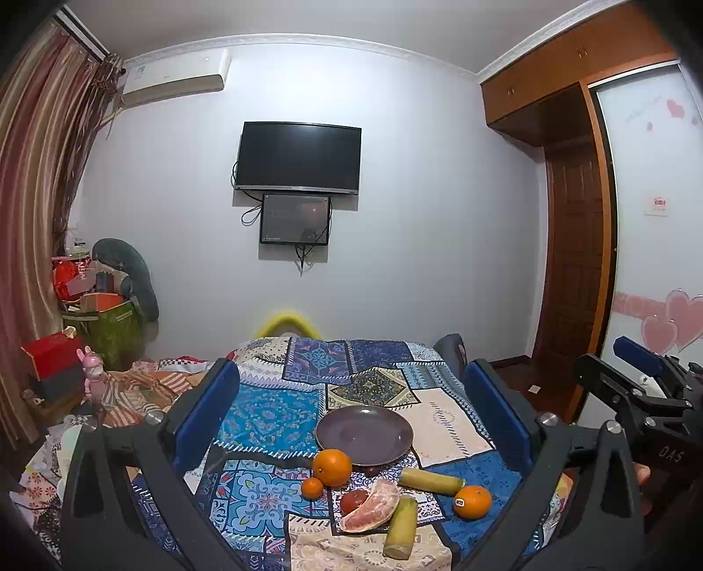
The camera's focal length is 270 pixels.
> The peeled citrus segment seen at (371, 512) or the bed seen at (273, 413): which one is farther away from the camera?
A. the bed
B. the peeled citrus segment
A
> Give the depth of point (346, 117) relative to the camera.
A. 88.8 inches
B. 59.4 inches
B
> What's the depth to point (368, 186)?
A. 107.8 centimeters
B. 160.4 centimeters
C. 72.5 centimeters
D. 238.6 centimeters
B
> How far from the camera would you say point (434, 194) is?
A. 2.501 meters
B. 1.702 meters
B
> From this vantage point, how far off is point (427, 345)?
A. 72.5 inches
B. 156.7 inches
A
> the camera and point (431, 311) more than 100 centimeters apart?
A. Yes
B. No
A
